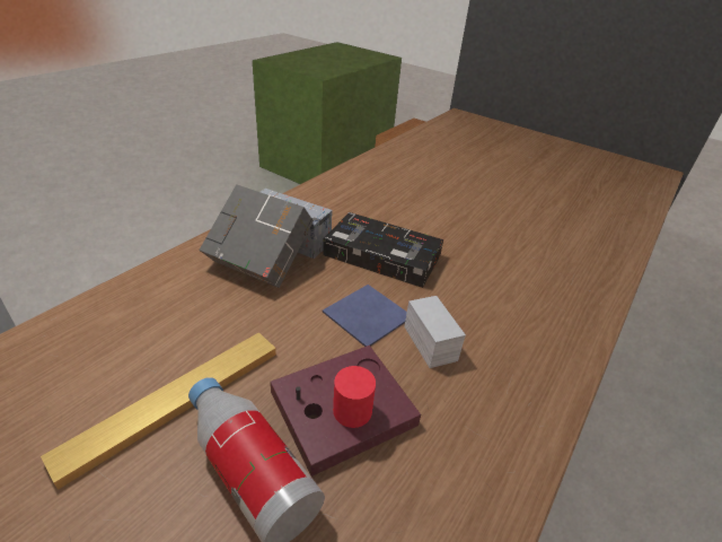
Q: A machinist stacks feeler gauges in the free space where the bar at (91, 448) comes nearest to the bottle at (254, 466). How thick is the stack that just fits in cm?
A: 1.1
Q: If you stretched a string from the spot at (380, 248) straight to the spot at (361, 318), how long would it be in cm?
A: 12.4
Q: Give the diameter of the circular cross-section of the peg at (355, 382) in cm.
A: 3.9
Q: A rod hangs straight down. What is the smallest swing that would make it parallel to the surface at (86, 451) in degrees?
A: 90
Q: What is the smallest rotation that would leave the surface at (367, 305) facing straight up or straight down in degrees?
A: 0
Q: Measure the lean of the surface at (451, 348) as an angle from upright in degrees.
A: 0
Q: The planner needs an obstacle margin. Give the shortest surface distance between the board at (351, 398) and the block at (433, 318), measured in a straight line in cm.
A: 5.5
